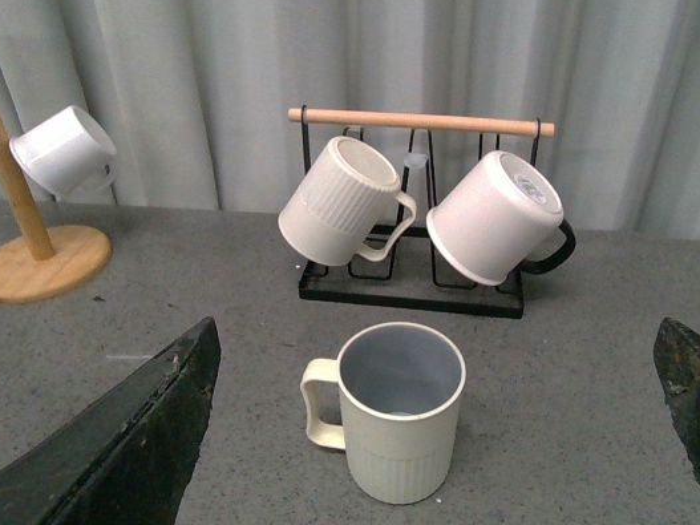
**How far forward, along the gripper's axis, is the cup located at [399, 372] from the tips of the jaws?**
21cm

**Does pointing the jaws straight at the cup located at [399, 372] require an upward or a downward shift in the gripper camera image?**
Down

